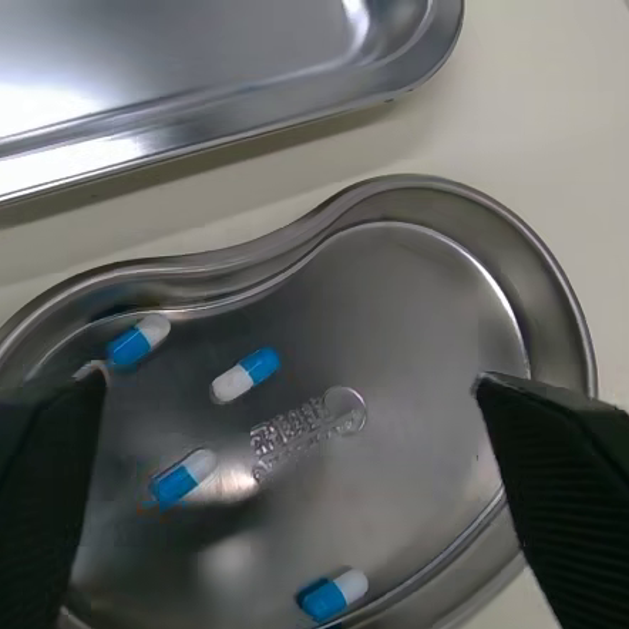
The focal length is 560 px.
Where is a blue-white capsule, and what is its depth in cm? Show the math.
Pixel: (128, 347)
Edges: (110, 362), (167, 320)
Apparent span = √((167 - 110)² + (362 - 320)²) = 71 px
Actual span ≈ 1.9 cm
Distance from the camera = focal length · actual span / apparent span = 560 · 1.9 / 71 = 15.0 cm
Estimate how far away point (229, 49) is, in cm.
17.9
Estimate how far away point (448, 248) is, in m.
0.176
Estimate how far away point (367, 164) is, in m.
0.182
